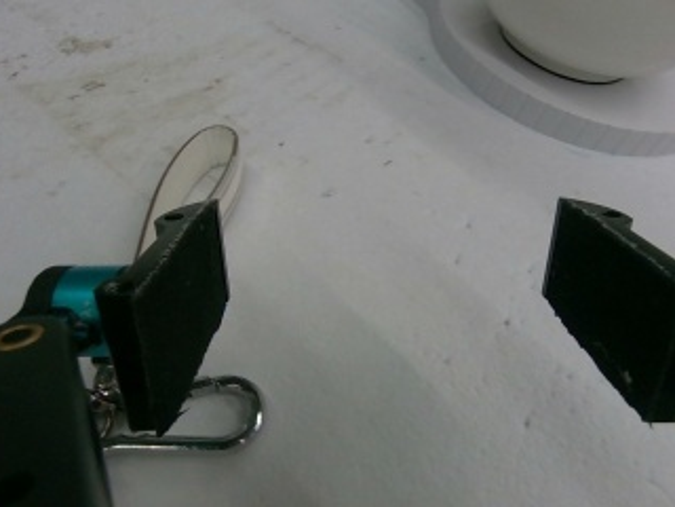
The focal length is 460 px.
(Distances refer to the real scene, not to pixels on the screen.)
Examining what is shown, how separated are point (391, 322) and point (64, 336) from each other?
0.328ft

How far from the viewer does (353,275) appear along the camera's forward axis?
0.510 ft

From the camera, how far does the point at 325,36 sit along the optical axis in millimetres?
242

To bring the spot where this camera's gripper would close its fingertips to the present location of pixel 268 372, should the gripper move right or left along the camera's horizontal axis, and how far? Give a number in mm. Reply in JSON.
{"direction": "left", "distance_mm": 31}

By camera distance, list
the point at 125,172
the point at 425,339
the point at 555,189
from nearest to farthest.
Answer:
the point at 425,339, the point at 125,172, the point at 555,189

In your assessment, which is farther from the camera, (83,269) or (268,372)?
(268,372)

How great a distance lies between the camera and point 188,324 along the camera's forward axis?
0.280 feet

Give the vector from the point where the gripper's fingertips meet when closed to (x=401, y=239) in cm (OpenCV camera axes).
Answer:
(1.2, -1.1, 5.6)

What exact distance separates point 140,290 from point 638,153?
24.2 centimetres

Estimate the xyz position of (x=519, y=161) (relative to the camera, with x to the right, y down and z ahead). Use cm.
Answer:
(8.3, -4.2, 20.5)

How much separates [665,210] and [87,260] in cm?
23.5

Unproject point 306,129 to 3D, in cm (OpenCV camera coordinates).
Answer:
(-1.3, -5.2, 19.5)

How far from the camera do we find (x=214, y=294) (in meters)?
0.100

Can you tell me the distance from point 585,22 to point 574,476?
0.581 feet

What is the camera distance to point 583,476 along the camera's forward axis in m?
0.127

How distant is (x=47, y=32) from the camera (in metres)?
0.210

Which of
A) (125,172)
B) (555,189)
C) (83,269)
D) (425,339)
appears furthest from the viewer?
(555,189)

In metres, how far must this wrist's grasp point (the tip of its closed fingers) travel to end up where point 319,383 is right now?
0.040

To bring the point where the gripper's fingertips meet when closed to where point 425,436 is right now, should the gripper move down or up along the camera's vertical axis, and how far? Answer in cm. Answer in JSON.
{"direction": "down", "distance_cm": 4.5}

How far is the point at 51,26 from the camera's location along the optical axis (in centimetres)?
21.4

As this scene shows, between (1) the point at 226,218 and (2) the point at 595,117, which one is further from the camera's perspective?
(2) the point at 595,117

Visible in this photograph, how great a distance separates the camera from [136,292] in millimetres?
67

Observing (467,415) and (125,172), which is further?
(125,172)

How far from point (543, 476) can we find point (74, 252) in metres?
0.153

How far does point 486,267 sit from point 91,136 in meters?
0.156

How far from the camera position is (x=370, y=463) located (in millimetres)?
121

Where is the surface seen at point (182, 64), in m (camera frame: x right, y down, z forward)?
(-0.070, -0.086, 0.210)
